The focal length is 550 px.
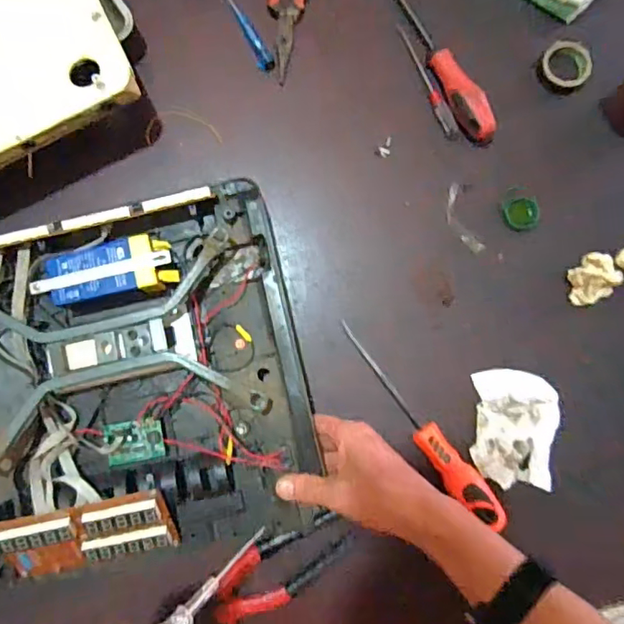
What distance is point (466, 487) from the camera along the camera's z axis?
529 millimetres

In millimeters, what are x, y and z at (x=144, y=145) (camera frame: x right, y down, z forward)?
(-183, -182, 568)

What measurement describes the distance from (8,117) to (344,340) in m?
0.410

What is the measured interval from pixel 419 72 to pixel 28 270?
444 millimetres

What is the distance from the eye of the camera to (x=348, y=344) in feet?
1.836

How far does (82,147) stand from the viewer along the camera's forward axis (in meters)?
0.550

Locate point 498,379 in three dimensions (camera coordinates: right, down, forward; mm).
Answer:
(175, 61, 560)

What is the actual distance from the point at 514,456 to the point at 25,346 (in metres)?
0.474

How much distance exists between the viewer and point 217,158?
0.564 m

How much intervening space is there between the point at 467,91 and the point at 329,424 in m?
0.350

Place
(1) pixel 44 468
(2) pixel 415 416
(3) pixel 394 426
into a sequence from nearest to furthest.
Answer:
(1) pixel 44 468 → (2) pixel 415 416 → (3) pixel 394 426

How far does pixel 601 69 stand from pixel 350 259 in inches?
14.40

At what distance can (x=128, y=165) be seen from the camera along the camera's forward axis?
56.5 cm

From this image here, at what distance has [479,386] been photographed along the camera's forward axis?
560 mm

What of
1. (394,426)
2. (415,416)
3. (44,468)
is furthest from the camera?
(394,426)

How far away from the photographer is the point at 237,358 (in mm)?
515

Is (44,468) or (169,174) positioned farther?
(169,174)

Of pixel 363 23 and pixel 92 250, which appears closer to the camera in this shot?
pixel 92 250

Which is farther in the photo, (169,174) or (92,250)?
(169,174)

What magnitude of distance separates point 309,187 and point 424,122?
136 millimetres

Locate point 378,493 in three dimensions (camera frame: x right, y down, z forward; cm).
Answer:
(4.8, 13.8, 44.6)

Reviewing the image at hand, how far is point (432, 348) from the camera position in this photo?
55.9 centimetres

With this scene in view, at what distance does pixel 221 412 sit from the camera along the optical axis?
51.6 centimetres
